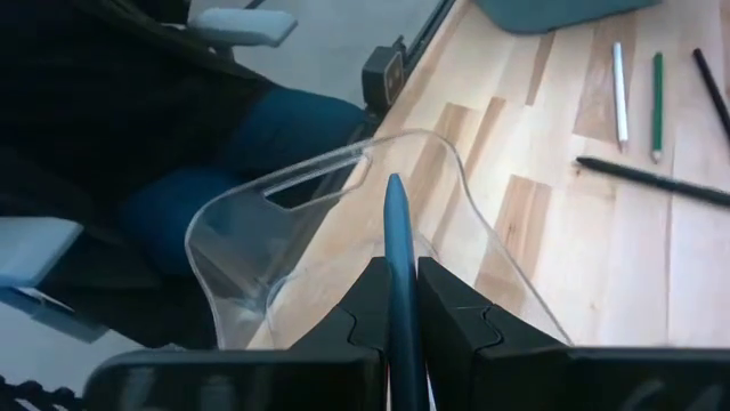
Turning the photo upside down by flipping it top to bottom, on which side would the green pencil at 657,114 appear, right or left? Answer in JSON.

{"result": "right"}

Is the green pencil at 657,114 lost if only the left half of the frame is kept? Answer in JSON.

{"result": "yes"}

If this image were projected onto a see-through screen, is the dark pencil at 708,194 on the right or left for viewers on the projector's side? Answer in JSON.

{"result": "right"}

Trimming the image from the bottom edge upward, which of the dark pencil at 708,194 or the green pencil at 657,114 stays visible longer? Answer in JSON.

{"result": "the green pencil"}

